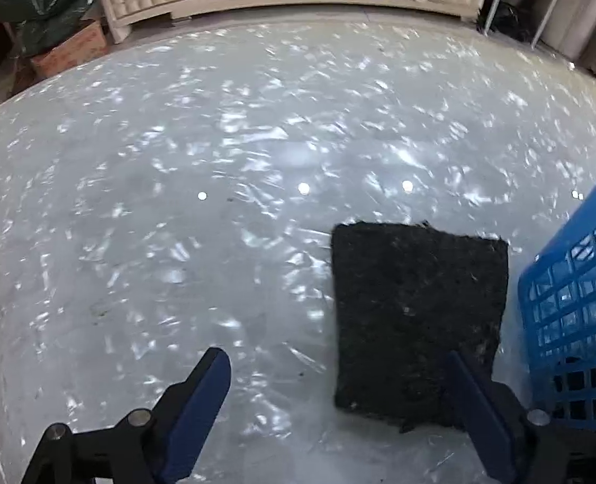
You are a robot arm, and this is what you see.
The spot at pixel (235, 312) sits 4.6 inches from the camera.
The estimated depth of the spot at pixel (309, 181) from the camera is 5.7 inches.
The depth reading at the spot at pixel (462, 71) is 7.6 inches.
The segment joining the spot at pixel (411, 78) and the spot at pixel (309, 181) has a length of 4.4 inches.
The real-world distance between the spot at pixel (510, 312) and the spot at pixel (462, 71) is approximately 7.1 inches.
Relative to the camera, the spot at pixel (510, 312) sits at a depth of 4.4 inches.
